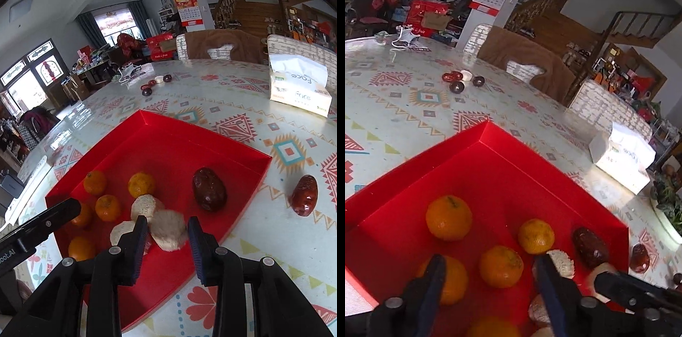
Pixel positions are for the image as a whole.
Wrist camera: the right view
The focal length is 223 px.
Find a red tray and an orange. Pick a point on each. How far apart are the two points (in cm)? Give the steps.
Red tray: pixel (406, 189), depth ≈ 19.1 cm
Orange: pixel (502, 267), depth ≈ 15.2 cm
Offset in the image plane ≈ 10.2 cm
Depth offset = 19.1 - 15.2 = 3.9 cm
Distance = sqrt(offset in the image plane^2 + depth offset^2) = sqrt(10.2^2 + 3.9^2) = 10.9 cm
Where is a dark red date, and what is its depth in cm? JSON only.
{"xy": [590, 252], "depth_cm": 21.3}
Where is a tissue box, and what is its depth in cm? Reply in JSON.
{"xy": [623, 160], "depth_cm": 39.0}
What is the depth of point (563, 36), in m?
2.956
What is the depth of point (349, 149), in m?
0.193
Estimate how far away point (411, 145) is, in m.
0.237
